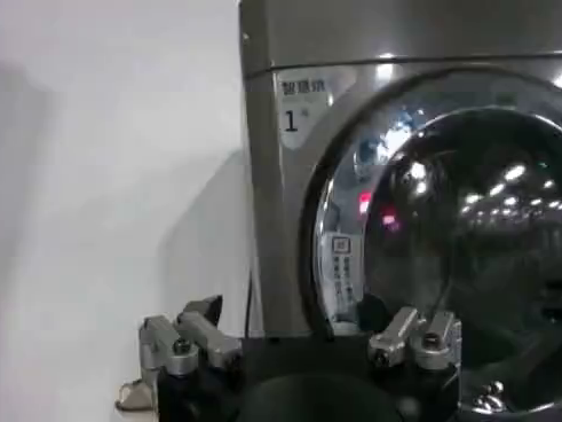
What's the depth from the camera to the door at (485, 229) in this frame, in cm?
The door at (485, 229) sits about 60.2 cm away.
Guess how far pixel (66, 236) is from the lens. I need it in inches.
46.3 in.
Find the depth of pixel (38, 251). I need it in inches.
I'd say 45.8 in.
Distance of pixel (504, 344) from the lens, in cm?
It's roughly 59.6 cm from the lens.
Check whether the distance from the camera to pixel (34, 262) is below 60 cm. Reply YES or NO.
NO
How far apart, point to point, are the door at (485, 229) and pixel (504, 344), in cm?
Close to 18.5 cm.
